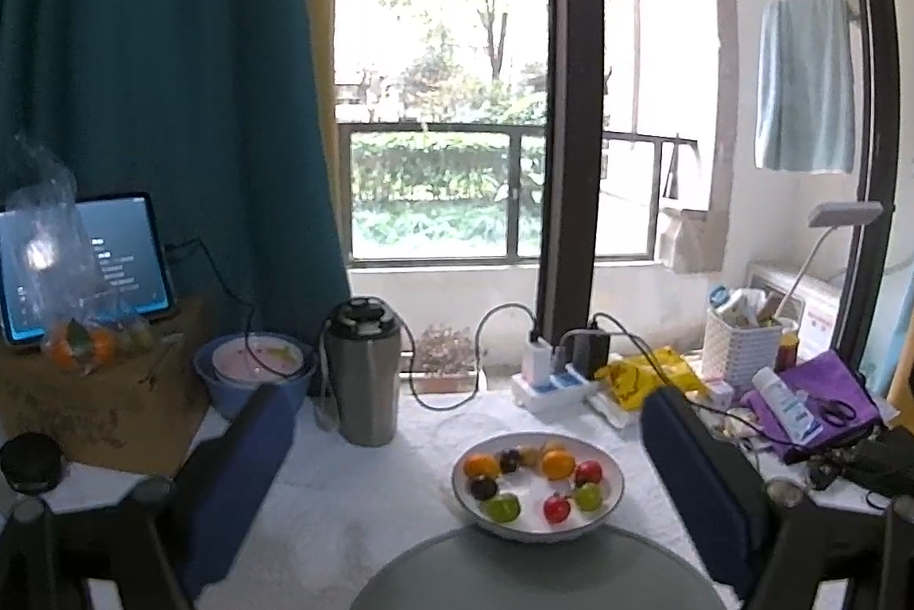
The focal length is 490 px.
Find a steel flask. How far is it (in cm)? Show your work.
Pixel: (365, 377)
Opposite edges: (323, 370), (399, 373)
Size in pixels = sqrt((399 - 323)**2 + (373 - 370)**2) = 76 px
Real size ~ 8.7 cm
Depth = focal length * real size / size in pixels = 490 * 8.7 / 76 = 56.1 cm
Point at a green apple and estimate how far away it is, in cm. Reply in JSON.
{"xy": [501, 508], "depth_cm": 41.7}
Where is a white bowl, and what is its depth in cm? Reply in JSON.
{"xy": [539, 532], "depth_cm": 40.9}
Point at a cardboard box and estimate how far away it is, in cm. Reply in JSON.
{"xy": [93, 409], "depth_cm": 39.4}
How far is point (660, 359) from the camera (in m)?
0.650
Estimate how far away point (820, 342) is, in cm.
167.4
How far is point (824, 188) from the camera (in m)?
1.577
